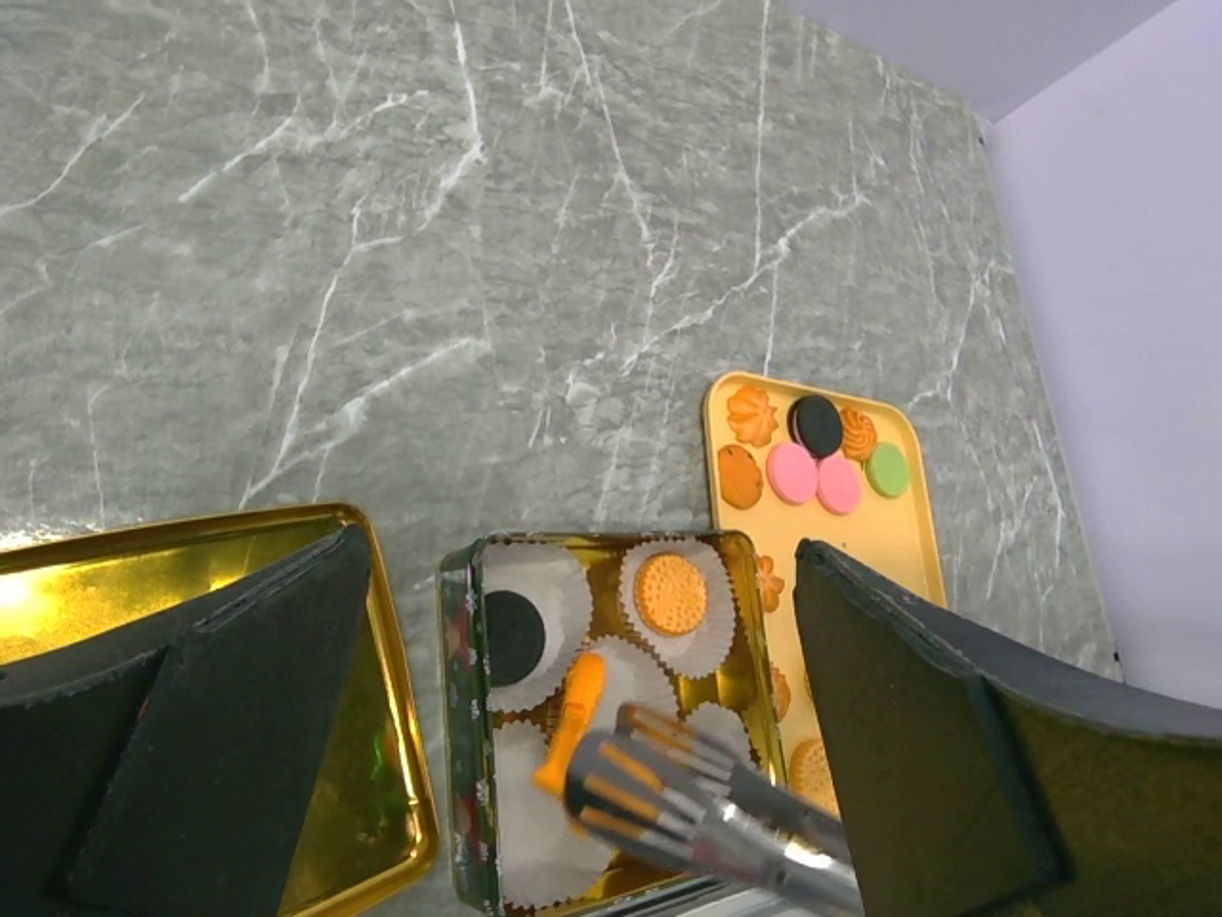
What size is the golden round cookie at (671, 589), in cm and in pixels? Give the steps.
Real size ~ 4.7 cm
Opposite edges: (671, 553), (671, 635)
Size in pixels = 635 - 553 = 82 px
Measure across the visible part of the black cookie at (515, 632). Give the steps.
Real size ~ 4.3 cm
Opposite edges: (513, 594), (518, 681)
Size in pixels = sqrt((518 - 513)**2 + (681 - 594)**2) = 87 px
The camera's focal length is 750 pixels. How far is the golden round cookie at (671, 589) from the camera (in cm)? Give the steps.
Distance = focal length * real size / size in pixels = 750 * 4.7 / 82 = 43.0 cm
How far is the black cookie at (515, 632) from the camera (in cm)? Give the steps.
Distance = focal length * real size / size in pixels = 750 * 4.3 / 87 = 37.1 cm
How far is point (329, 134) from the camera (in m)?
0.414
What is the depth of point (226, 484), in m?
0.340
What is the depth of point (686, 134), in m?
0.576
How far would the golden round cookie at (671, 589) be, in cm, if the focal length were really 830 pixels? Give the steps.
Distance = focal length * real size / size in pixels = 830 * 4.7 / 82 = 47.6 cm
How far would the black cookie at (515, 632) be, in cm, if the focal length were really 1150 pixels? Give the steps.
Distance = focal length * real size / size in pixels = 1150 * 4.3 / 87 = 56.8 cm
